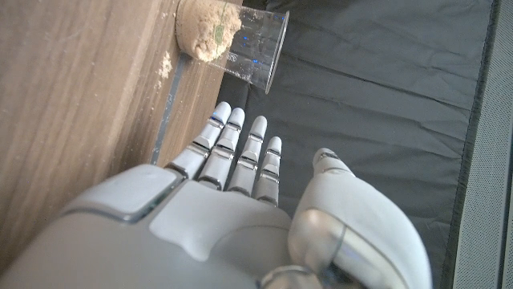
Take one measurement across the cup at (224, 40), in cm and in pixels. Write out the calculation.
Physical size ≈ 12.2 cm
Edges: (176, 30), (279, 53)
Apparent size = √((279 - 176)² + (53 - 30)²) = 106 px
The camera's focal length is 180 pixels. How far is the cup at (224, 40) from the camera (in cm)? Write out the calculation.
Distance from the camera = focal length · physical size / apparent size = 180 · 12.2 / 106 = 20.7 cm
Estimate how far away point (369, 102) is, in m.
0.57
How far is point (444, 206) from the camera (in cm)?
59.7
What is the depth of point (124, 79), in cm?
14.9
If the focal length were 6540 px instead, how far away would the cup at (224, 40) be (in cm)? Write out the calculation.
Distance from the camera = focal length · physical size / apparent size = 6540 · 12.2 / 106 = 752.7 cm
